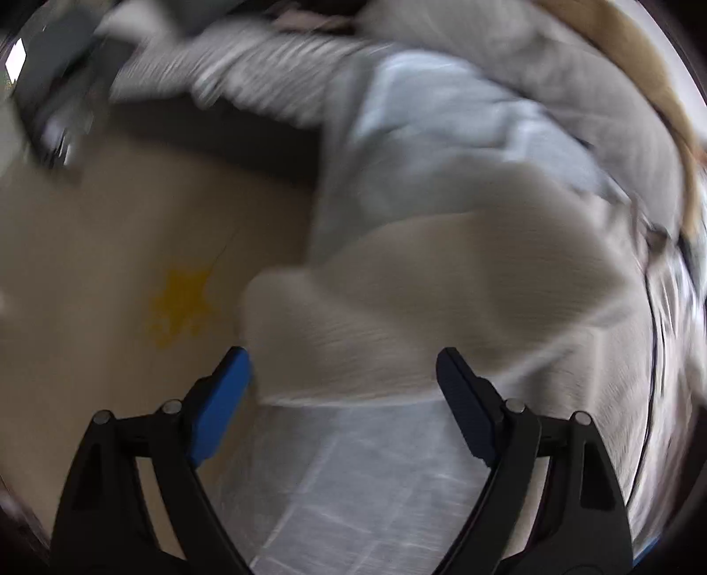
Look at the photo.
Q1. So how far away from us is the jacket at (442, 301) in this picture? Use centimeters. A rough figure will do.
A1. That's 18 centimeters.

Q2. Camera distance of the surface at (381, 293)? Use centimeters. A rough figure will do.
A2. Somewhere near 21 centimeters.

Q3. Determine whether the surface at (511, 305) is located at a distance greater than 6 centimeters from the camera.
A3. Yes

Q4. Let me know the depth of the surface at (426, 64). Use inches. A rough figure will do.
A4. It's 13 inches away.

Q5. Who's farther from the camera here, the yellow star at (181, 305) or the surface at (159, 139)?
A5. The surface at (159, 139).

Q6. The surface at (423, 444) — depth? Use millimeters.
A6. Roughly 171 millimeters.

